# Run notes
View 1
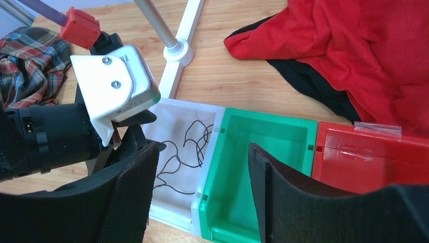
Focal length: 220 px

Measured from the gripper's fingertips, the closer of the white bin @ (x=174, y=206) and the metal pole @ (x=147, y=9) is the white bin.
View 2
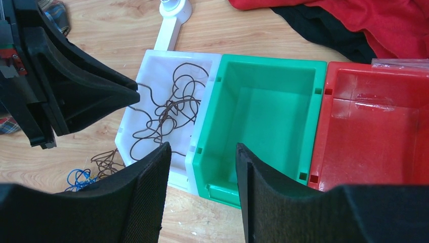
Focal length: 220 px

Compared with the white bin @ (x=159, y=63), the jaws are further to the right in the image.
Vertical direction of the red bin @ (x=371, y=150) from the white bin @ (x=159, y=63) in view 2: down
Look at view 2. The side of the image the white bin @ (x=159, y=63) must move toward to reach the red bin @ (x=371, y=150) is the right.
